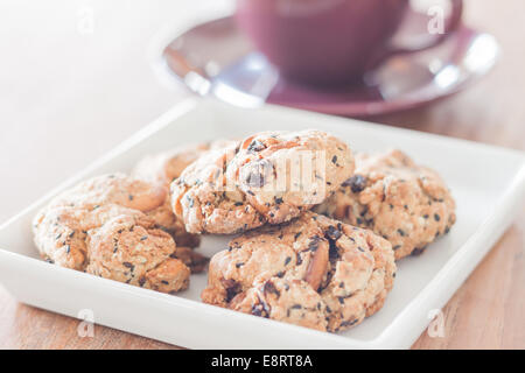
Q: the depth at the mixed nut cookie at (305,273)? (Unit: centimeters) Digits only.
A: 33.7
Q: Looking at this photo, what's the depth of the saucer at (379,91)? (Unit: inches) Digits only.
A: 19.3
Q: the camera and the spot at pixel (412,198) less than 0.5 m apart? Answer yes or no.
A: yes
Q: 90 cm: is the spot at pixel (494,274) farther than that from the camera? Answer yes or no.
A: no
